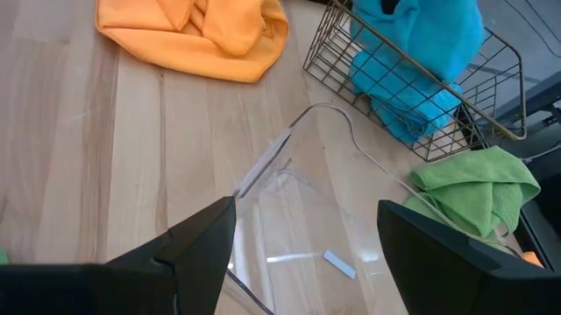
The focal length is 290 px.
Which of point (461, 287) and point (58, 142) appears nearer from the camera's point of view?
point (461, 287)

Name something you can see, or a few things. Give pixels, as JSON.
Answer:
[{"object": "clear tray", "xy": [298, 218]}]

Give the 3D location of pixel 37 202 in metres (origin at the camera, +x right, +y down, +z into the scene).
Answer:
(-0.196, 0.035, 0.225)

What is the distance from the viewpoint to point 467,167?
380mm

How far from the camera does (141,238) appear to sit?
241mm

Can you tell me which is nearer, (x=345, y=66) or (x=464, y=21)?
(x=464, y=21)

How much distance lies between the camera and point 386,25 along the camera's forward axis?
1.034 feet

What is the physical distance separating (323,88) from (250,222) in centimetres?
23.0

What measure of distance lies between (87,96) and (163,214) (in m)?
0.14

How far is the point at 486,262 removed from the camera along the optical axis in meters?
0.06

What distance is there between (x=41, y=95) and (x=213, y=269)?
290 millimetres

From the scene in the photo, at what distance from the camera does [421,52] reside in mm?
313

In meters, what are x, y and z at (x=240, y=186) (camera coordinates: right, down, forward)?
(-0.043, 0.029, 0.298)

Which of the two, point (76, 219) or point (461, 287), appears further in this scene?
point (76, 219)

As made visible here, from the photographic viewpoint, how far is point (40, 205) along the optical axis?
8.87 inches

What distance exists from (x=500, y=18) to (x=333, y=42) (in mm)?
3925

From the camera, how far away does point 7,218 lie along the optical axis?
0.21m

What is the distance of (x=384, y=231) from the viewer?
9.8cm
